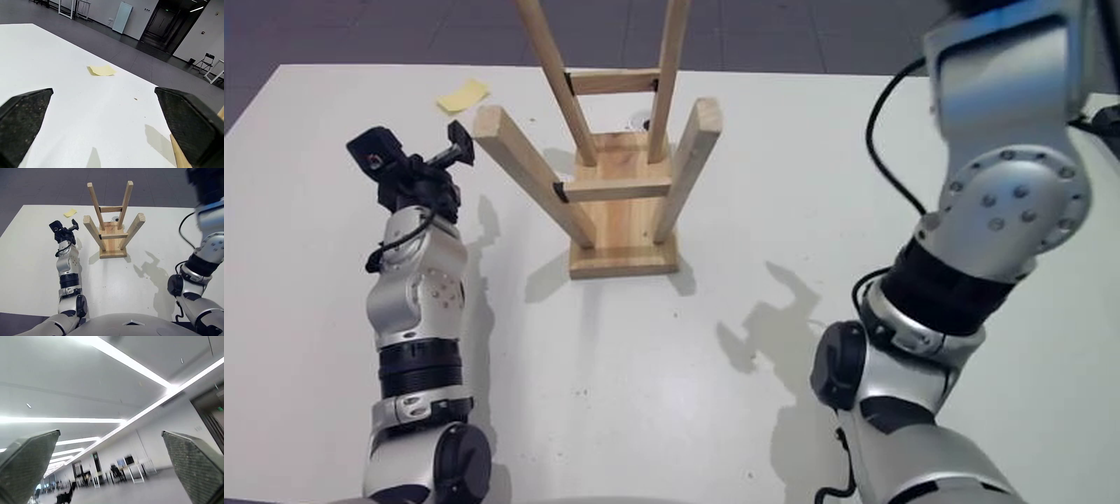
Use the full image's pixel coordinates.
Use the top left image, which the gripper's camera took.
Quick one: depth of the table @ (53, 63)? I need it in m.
Approximately 0.282 m

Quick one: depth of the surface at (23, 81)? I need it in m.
Approximately 0.203 m

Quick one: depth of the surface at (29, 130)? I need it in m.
Approximately 0.068 m

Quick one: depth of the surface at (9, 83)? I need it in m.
Approximately 0.190 m

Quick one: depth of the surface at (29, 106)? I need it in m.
Approximately 0.068 m

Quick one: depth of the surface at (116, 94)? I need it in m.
Approximately 0.266 m

